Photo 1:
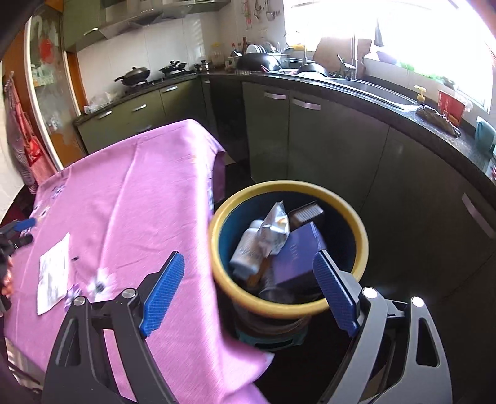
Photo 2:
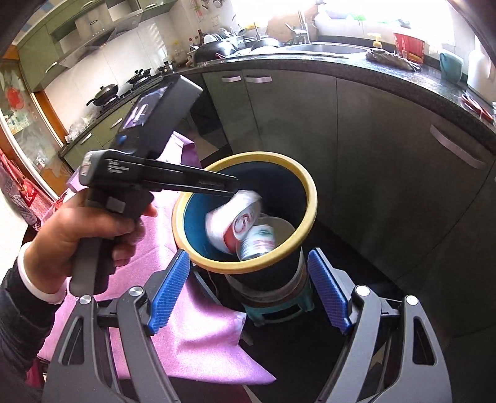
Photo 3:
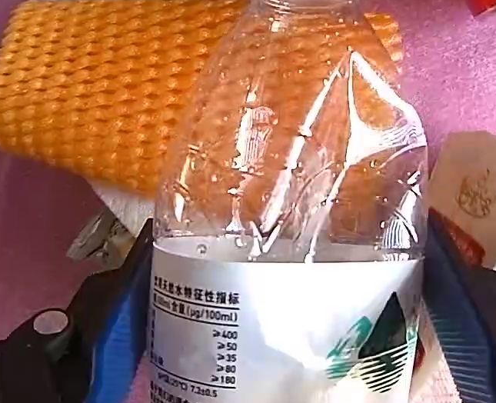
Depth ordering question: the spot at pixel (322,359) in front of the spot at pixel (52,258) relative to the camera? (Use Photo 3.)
Yes

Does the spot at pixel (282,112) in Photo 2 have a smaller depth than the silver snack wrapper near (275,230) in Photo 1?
No

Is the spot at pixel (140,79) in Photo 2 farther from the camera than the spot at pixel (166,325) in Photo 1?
Yes

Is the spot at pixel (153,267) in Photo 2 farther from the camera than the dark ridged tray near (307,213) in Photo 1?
No

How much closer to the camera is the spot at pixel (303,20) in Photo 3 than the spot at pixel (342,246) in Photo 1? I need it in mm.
173 mm

